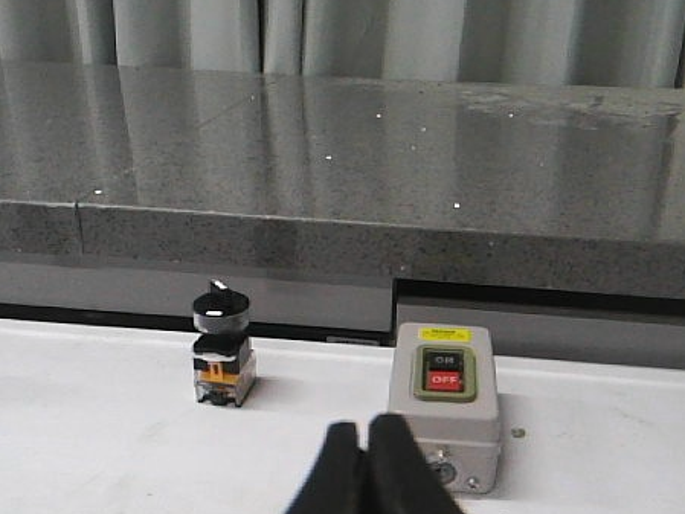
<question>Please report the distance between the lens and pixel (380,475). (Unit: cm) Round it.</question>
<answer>About 9 cm.</answer>
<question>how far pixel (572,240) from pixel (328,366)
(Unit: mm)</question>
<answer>The distance is about 181 mm.</answer>
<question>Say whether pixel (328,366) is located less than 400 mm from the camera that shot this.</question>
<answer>no</answer>
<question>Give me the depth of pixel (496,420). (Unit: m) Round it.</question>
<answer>That's 0.37 m.</answer>
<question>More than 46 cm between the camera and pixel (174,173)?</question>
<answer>yes</answer>
